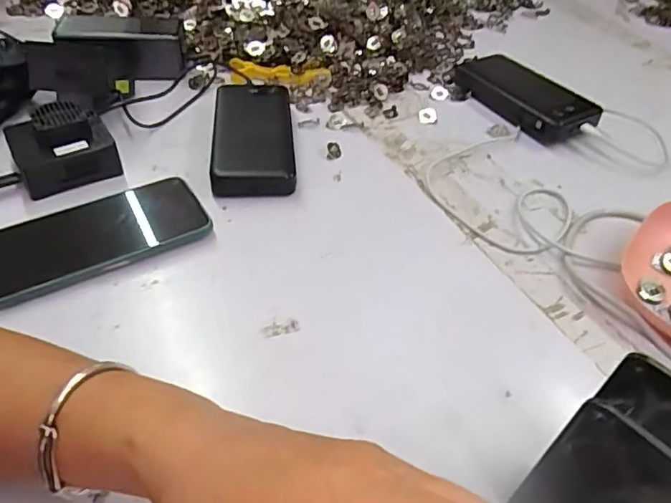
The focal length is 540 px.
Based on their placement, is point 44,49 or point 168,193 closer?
point 168,193

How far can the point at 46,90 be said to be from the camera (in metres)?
0.502

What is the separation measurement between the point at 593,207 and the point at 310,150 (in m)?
0.269

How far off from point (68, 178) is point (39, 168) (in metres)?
0.023

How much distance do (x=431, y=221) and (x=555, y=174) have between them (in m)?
0.148

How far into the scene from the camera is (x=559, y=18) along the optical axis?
0.812 metres

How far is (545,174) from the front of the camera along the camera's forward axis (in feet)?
1.684

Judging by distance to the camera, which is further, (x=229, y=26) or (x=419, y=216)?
(x=229, y=26)

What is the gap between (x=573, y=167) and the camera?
524mm

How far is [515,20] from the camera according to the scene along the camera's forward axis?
79.5 cm

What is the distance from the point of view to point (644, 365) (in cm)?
22.8

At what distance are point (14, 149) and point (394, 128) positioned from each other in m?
0.350

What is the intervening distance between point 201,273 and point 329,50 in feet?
1.148

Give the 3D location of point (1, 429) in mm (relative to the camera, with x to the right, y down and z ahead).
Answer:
(-137, 73, 220)

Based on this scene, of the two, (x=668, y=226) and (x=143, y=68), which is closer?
(x=668, y=226)

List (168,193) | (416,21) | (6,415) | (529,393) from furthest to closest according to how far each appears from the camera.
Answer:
1. (416,21)
2. (168,193)
3. (529,393)
4. (6,415)

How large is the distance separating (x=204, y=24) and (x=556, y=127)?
43.5cm

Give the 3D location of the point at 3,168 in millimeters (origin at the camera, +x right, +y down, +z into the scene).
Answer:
(-294, -74, 475)

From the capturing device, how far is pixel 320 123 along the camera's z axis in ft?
1.836

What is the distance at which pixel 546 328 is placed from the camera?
0.386 metres

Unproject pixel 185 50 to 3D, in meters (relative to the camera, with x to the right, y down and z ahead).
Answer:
(-0.169, -0.226, 0.604)

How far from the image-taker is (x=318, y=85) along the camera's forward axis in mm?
605

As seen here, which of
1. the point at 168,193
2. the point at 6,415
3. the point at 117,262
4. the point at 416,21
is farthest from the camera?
the point at 416,21
